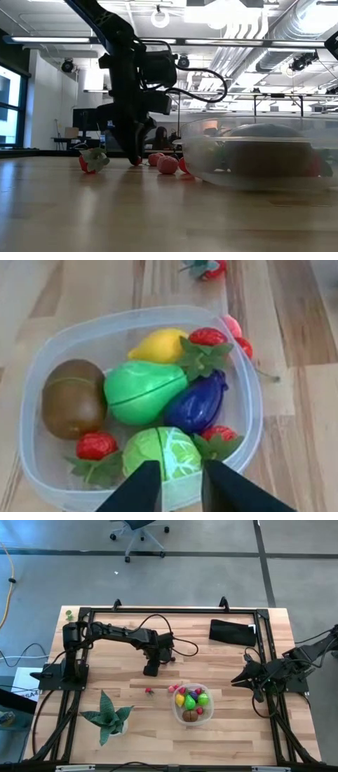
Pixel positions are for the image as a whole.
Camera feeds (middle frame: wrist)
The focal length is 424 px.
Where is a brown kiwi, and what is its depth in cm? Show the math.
Position in the image: (73, 395)
Edges: (73, 360), (73, 440)
Size in pixels = 440 - 360 = 80 px
Actual size ≈ 6.3 cm
Depth = focal length × actual size / size in pixels = 424 × 6.3 / 80 = 33.4 cm
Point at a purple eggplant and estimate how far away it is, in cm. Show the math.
Position in the image: (196, 403)
Edges: (185, 390), (215, 421)
Size in pixels = √((215 - 185)² + (421 - 390)²) = 43 px
Actual size ≈ 2.9 cm
Depth = focal length × actual size / size in pixels = 424 × 2.9 / 43 = 28.6 cm
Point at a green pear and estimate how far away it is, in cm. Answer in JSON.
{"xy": [145, 393], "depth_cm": 29.1}
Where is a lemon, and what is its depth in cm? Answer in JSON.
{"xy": [159, 345], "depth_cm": 31.2}
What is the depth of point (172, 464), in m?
0.257
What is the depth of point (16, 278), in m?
0.510
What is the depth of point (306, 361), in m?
0.354
